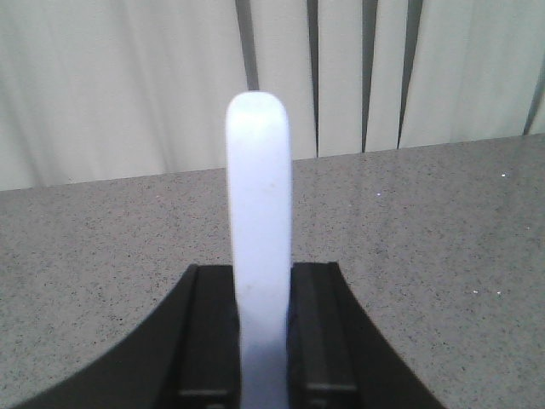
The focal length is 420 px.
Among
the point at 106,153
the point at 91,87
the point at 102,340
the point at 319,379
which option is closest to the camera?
the point at 319,379

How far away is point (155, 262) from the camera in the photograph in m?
0.54

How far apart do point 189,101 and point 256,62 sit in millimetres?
125

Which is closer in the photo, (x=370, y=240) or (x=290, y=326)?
(x=290, y=326)

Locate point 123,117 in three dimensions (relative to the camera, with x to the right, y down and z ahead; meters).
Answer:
(-0.218, -0.109, 0.657)

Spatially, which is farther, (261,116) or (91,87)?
(91,87)

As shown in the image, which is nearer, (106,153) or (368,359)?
(368,359)

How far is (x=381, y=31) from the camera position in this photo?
60.3 centimetres

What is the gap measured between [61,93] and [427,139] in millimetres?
596

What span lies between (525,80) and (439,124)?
14.5cm

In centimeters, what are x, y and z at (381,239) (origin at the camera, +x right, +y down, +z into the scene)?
(15.3, 6.9, 55.0)

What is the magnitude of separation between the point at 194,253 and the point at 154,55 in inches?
12.00

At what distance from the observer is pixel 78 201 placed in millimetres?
663

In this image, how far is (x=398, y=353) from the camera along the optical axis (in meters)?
0.42

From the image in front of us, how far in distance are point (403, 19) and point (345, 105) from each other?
0.477ft

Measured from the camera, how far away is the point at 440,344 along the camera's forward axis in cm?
42.4

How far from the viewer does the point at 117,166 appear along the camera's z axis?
0.70 m

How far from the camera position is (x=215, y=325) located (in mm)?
89

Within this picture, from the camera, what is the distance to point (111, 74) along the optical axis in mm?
619

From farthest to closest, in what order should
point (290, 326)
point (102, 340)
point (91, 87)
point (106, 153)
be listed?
point (106, 153), point (91, 87), point (102, 340), point (290, 326)

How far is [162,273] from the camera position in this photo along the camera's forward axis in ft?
1.73

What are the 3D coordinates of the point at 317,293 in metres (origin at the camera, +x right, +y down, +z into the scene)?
(0.012, 0.025, 0.099)

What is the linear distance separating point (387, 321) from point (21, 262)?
0.46 m
